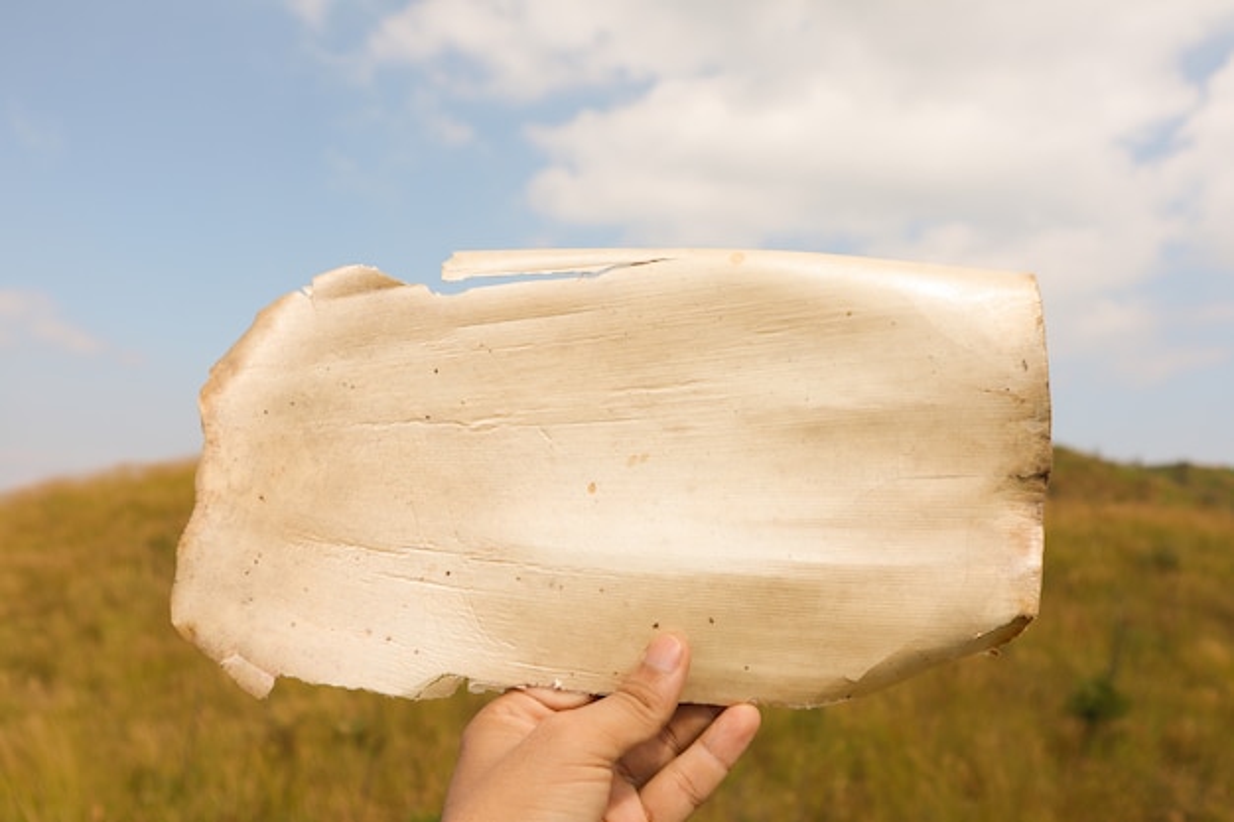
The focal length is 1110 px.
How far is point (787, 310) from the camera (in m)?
0.517
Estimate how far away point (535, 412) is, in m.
0.533
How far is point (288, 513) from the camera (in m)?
0.553
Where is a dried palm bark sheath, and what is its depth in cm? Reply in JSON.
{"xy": [621, 476], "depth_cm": 52.3}
